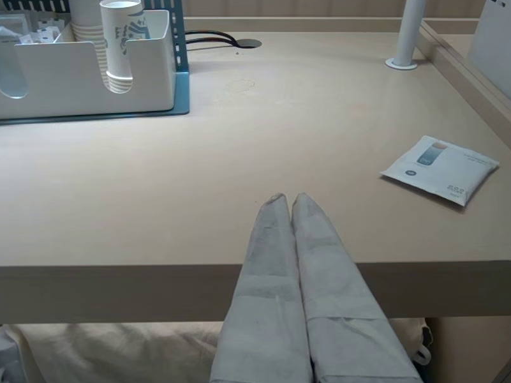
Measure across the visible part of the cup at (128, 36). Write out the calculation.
True size ≈ 5.6 cm
Opposite edges: (105, 39), (149, 34)
Apparent size = √((149 − 105)² + (39 − 34)²) = 44 px
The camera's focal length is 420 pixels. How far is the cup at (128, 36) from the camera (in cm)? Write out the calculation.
Depth = focal length × true size ÷ apparent size = 420 × 5.6 ÷ 44 = 53.5 cm
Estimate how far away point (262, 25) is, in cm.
87.3
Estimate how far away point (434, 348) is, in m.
0.728
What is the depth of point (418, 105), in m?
0.627
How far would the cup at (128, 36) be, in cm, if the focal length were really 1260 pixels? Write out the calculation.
Depth = focal length × true size ÷ apparent size = 1260 × 5.6 ÷ 44 = 160.4 cm
